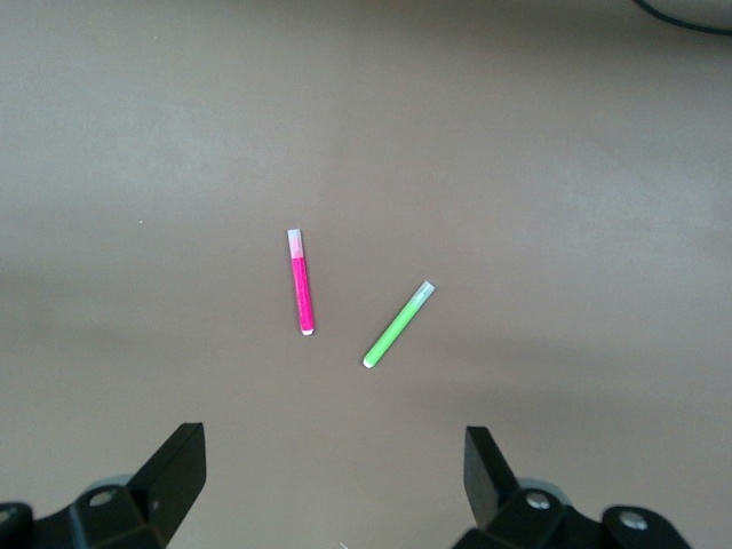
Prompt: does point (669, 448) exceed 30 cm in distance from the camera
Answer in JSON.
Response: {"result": true}

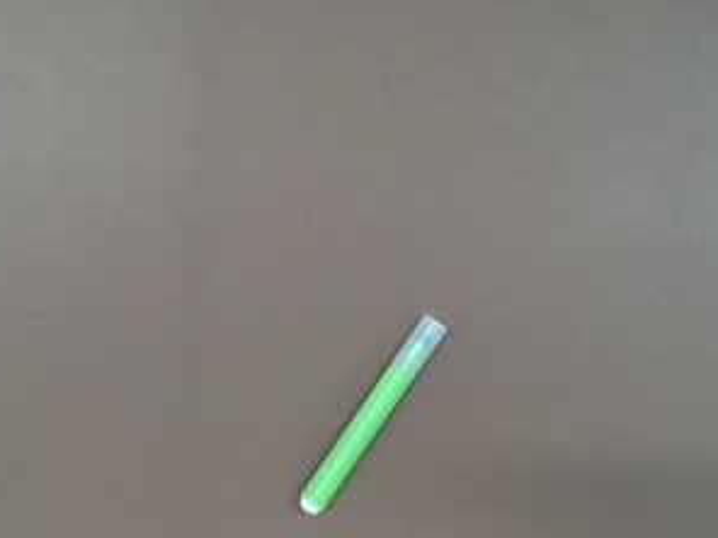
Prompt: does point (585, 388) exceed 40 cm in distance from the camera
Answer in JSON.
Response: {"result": true}

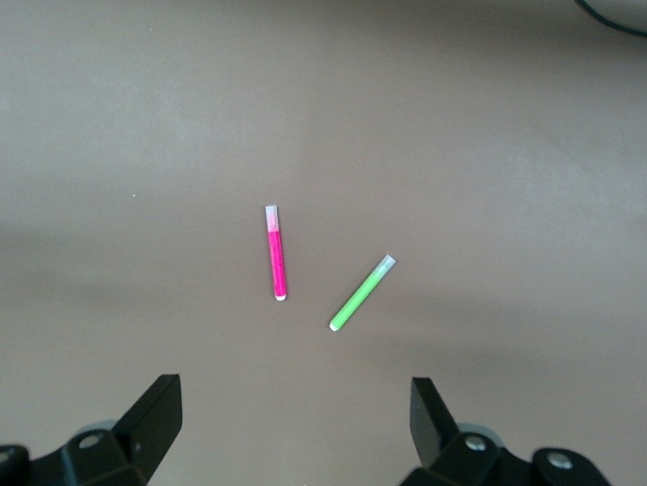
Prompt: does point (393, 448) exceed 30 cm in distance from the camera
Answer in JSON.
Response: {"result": true}

